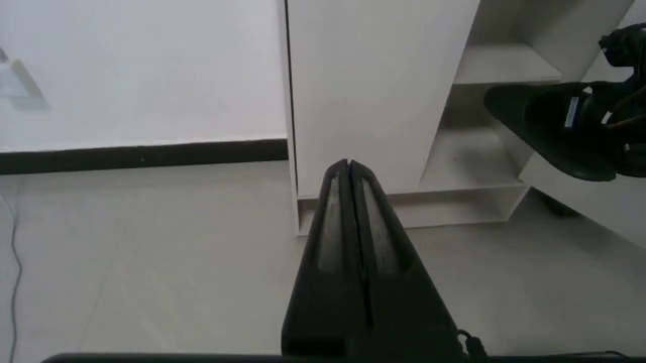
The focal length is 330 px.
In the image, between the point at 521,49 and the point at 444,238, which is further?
the point at 444,238

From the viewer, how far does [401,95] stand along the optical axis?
456 mm

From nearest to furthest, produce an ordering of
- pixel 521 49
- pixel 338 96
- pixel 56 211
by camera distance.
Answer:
pixel 338 96, pixel 521 49, pixel 56 211

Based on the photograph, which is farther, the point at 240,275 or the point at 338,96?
the point at 240,275

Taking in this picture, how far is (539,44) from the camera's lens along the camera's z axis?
56.1 centimetres

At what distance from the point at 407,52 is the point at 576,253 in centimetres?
61.5

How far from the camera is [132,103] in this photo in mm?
678

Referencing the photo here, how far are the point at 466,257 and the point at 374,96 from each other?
42.4 cm

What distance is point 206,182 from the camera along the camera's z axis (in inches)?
30.14

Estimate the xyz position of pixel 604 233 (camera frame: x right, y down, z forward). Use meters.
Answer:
(0.643, 0.106, 0.722)

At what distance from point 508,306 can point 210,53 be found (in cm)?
74.7

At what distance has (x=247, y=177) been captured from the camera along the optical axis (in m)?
0.778

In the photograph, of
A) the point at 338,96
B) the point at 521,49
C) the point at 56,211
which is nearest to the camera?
the point at 338,96

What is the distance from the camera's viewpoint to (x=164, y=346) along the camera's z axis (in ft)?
1.771

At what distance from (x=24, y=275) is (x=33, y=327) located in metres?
0.116

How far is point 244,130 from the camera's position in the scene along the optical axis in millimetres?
753

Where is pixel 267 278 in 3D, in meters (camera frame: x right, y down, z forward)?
(-0.099, 0.178, 0.628)

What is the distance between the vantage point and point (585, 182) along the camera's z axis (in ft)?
1.787

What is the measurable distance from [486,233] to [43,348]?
86.3 cm

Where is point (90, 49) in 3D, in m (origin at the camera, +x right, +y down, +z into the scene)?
(-0.424, -0.253, 0.598)

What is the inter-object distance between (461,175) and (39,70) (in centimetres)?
83.5

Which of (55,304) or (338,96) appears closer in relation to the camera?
(338,96)

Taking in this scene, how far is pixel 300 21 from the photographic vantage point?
36.8cm
